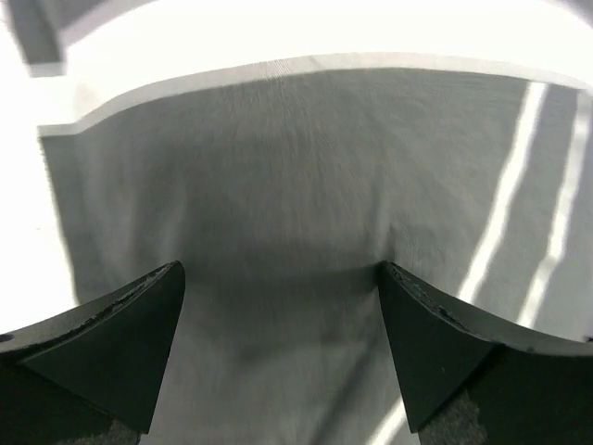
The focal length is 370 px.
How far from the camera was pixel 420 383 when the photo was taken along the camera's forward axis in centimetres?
10.1

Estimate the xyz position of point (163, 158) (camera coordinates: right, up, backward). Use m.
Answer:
(-0.051, 0.026, -0.141)

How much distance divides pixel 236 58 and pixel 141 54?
3.5 cm

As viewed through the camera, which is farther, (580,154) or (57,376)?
(580,154)

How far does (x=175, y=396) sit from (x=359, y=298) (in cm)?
8.8

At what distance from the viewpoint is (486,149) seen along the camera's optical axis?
0.147 m

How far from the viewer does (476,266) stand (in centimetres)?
15.4

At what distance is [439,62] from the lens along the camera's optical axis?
0.450ft

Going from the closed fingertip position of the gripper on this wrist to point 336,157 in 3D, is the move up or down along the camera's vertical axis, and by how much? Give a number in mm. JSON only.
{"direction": "up", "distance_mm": 44}

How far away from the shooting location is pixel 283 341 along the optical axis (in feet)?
0.503

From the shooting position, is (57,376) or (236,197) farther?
(236,197)

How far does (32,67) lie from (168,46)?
0.176ft

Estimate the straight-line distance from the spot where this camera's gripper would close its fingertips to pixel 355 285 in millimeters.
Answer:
31

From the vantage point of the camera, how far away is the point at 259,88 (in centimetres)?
13.7

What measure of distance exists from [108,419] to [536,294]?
17.4 cm

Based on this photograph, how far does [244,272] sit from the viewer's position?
148 millimetres

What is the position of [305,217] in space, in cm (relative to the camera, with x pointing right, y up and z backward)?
(0.4, 0.4, -14.5)

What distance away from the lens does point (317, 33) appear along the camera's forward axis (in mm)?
134

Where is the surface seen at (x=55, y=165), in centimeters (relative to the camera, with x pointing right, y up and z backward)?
(-9.4, 2.4, -14.2)

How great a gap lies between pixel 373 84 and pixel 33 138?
133mm

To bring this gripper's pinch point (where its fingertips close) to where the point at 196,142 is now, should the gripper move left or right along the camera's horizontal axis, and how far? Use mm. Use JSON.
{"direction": "left", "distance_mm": 33}

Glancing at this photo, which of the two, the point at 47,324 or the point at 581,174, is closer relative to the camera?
the point at 47,324

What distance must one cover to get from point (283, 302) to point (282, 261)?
1.7cm

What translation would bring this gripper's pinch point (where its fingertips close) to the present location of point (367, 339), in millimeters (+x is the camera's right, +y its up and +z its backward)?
(36, -31, -4)

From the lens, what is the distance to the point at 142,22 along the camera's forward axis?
0.432 feet
